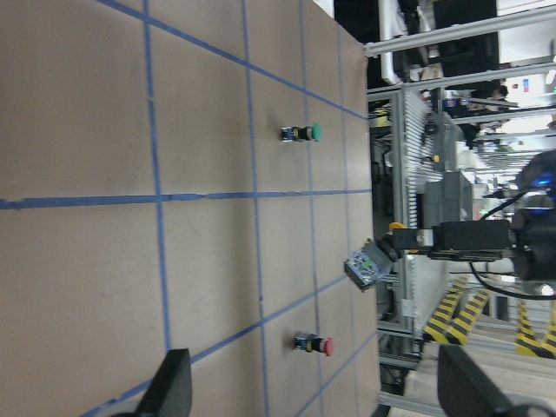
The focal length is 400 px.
the spot at pixel x=321, y=261 range from camera: 101.5 centimetres.
depth of the spot at pixel x=404, y=42: 128.1 centimetres.
distance from camera to the spot at pixel x=83, y=61: 45.5 centimetres.
camera range to the spot at pixel x=396, y=99: 195.4 centimetres.
